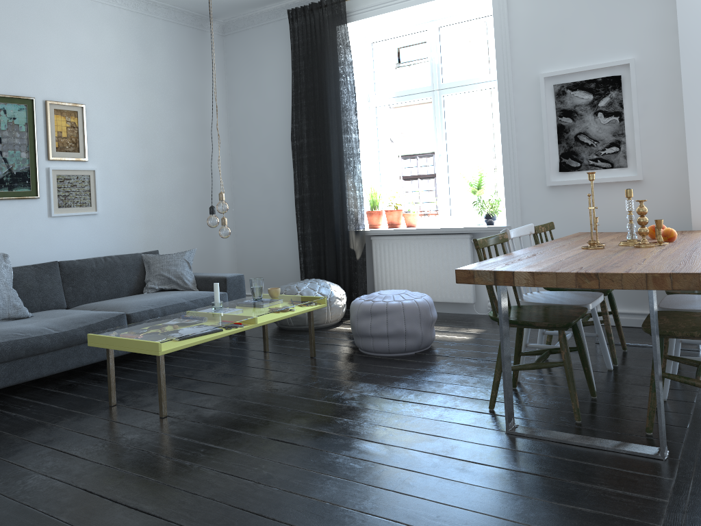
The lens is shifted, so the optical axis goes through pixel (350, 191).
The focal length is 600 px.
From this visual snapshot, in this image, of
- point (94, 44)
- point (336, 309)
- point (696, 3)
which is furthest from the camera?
point (94, 44)

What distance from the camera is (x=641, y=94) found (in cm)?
439

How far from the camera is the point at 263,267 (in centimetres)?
646

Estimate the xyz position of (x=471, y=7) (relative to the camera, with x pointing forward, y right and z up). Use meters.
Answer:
(5.50, 1.10, 1.68)

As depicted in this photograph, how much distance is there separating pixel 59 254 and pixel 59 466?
2836mm

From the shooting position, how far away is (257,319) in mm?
3549

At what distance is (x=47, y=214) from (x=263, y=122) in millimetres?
2341

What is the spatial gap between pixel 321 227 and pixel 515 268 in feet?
11.3

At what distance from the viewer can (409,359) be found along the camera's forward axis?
3.89 meters

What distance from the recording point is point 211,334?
3.31 meters

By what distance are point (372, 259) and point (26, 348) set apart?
312cm

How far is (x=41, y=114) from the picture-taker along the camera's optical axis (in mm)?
4956

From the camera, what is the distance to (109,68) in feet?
18.1

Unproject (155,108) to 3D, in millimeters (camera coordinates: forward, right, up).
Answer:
(5916, -1911, 810)

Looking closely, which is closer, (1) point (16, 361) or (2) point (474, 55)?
(1) point (16, 361)

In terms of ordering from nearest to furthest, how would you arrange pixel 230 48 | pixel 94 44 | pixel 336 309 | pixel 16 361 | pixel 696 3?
pixel 16 361
pixel 696 3
pixel 336 309
pixel 94 44
pixel 230 48

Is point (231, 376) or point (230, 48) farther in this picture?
point (230, 48)

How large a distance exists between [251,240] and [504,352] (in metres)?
4.33

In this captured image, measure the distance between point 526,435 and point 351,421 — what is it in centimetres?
80

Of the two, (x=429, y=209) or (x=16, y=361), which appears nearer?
(x=16, y=361)

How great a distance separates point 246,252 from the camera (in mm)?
6600

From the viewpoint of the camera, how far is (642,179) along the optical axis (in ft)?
14.3

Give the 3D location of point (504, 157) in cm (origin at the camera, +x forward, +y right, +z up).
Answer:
(494, 126, 27)
